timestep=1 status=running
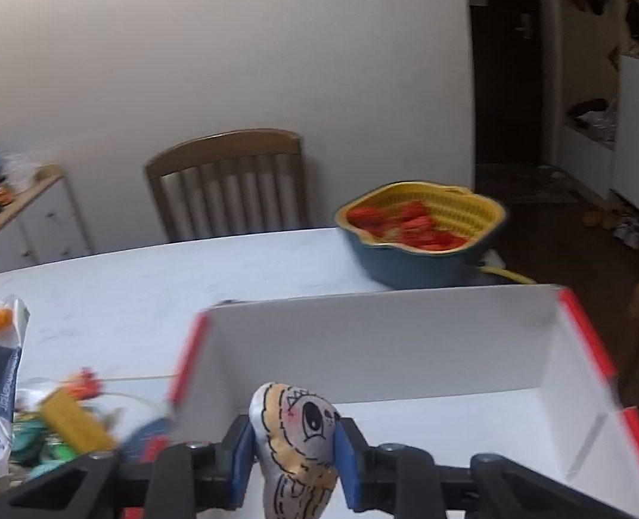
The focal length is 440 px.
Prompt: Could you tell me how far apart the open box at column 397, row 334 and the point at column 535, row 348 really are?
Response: 121 millimetres

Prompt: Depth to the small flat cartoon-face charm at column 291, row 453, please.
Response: 118 millimetres

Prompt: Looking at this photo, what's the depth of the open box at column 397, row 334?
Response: 337 millimetres

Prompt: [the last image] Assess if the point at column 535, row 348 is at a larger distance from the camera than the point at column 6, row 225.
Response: no

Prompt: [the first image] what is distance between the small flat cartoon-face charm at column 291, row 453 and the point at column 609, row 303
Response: 1957 millimetres

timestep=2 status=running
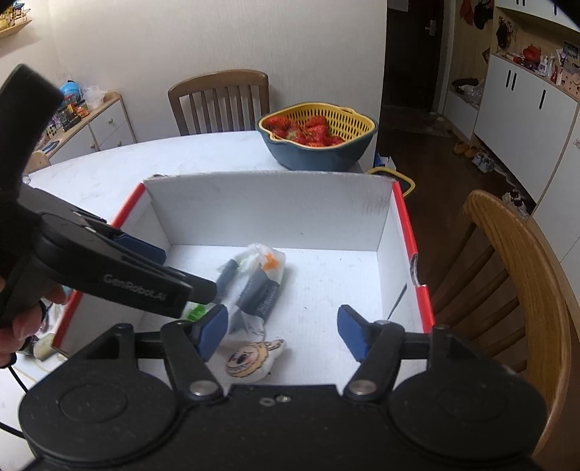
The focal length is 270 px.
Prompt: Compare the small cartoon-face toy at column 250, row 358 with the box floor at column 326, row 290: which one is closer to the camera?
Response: the small cartoon-face toy

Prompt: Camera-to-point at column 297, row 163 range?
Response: 407 millimetres

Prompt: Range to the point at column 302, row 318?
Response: 276 millimetres

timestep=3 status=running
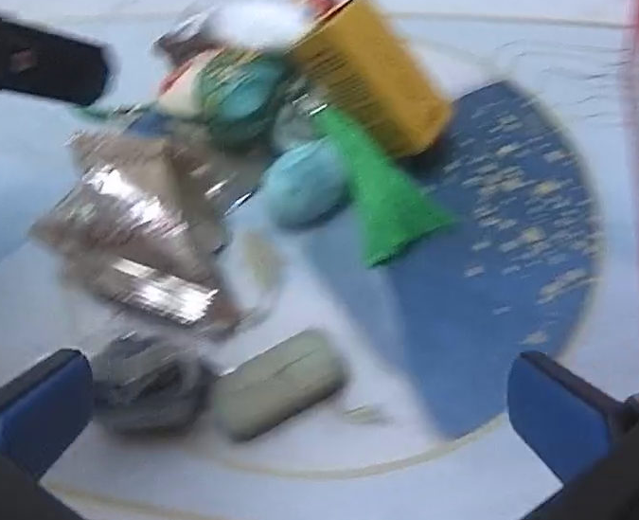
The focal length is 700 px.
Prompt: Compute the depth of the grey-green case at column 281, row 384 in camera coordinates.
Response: 257 millimetres

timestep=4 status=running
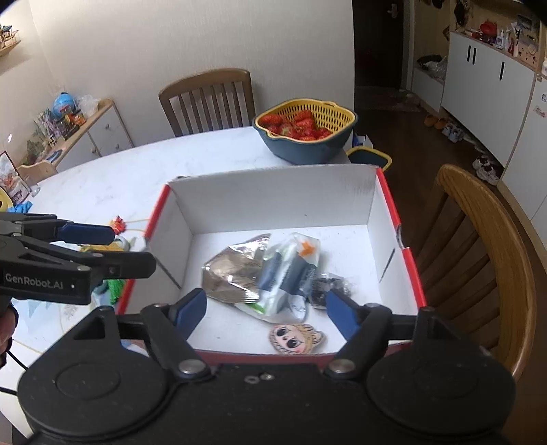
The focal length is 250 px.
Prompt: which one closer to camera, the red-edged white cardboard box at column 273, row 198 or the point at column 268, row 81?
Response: the red-edged white cardboard box at column 273, row 198

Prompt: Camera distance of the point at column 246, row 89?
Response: 1047 millimetres

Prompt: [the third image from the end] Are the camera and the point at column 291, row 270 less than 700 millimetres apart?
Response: yes

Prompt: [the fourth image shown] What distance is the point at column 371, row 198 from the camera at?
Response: 327 millimetres

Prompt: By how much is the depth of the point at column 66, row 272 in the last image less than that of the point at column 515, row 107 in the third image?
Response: 253 millimetres

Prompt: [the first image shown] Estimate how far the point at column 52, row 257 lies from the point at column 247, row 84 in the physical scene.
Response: 774 millimetres

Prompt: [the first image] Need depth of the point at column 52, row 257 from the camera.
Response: 1177 millimetres

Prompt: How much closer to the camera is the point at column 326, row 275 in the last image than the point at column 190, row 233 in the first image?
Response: 1049 millimetres

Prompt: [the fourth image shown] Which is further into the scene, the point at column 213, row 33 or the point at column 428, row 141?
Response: the point at column 428, row 141

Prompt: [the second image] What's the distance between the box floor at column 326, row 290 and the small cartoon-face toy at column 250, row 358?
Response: 122 millimetres

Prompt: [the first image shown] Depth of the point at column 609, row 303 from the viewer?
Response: 1614 millimetres

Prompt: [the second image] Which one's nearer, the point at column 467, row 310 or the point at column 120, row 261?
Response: the point at column 120, row 261

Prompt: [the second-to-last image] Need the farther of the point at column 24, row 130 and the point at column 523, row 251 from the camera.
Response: the point at column 24, row 130

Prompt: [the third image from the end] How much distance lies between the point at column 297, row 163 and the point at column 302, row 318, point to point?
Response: 243 millimetres

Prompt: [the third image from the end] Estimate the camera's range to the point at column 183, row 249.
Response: 350 millimetres

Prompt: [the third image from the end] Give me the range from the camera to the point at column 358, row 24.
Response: 830 millimetres

